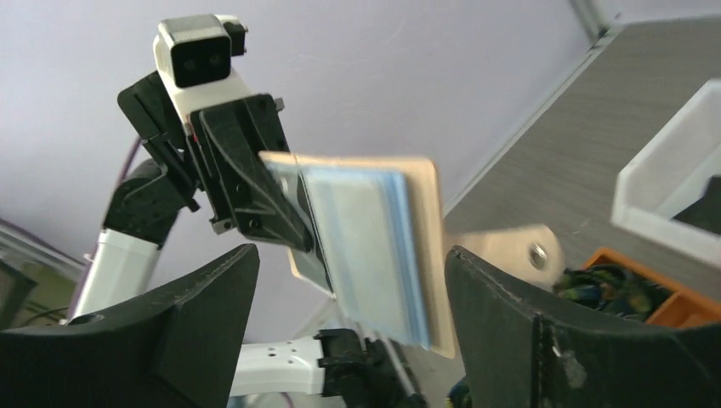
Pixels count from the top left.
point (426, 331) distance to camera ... 17.9 cm
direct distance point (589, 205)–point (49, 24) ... 82.5 cm
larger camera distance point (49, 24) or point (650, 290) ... point (49, 24)
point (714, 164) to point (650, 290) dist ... 20.1 cm
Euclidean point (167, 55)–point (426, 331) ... 23.6 cm
